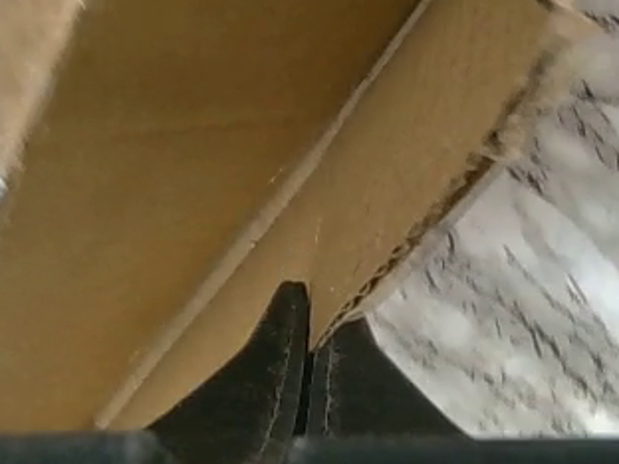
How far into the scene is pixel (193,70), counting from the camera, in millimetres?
Maybe 117 millimetres.
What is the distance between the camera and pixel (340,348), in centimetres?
Estimated at 10.7 centimetres.
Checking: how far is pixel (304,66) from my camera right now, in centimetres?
Maybe 13.2 centimetres.
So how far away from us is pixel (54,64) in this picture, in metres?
Roughly 0.102 metres.
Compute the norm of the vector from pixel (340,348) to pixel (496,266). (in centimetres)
7.9 centimetres
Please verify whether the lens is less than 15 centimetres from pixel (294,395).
Yes.
